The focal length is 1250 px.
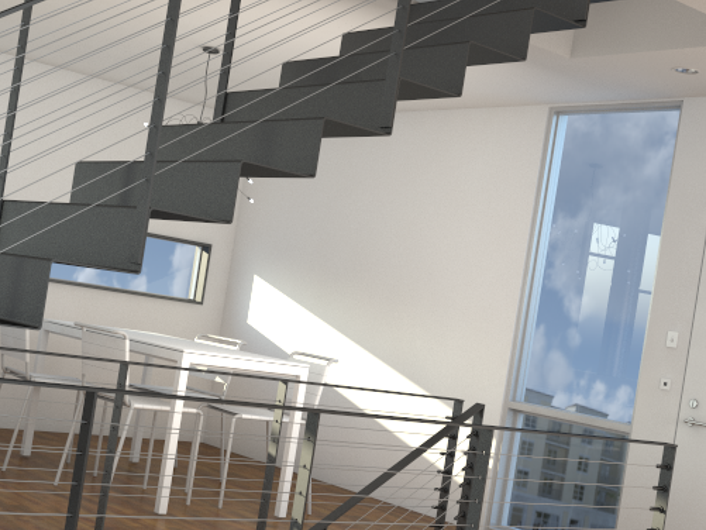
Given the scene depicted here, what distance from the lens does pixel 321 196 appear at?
773 cm

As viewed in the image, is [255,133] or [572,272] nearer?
[255,133]

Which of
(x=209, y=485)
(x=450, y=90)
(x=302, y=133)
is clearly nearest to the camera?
(x=302, y=133)

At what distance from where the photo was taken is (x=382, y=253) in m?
7.23

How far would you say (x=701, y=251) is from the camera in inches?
222

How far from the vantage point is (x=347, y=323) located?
737cm

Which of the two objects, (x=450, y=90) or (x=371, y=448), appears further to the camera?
(x=371, y=448)

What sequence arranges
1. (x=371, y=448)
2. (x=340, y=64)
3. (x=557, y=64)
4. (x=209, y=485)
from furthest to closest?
(x=371, y=448)
(x=209, y=485)
(x=557, y=64)
(x=340, y=64)

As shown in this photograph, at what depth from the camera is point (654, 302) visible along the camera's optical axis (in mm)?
5779

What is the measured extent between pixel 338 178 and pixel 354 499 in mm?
3230

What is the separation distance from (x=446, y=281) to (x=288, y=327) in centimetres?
138

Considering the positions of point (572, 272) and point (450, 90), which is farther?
point (572, 272)

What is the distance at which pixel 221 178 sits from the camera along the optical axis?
10.8 ft

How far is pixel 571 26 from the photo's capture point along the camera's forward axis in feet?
13.3

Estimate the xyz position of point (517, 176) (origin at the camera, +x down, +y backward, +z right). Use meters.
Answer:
(-0.45, -6.53, 0.85)

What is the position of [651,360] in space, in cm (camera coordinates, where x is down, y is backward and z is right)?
(43, -574, 135)

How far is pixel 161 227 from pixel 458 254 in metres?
2.20

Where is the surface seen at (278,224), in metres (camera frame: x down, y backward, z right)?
(-0.26, -8.04, -0.48)

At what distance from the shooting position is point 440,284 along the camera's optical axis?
22.4ft

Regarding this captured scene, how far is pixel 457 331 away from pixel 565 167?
3.40ft

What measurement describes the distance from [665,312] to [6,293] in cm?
350

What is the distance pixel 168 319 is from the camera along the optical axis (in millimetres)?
8091

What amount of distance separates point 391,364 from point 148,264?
1939 mm
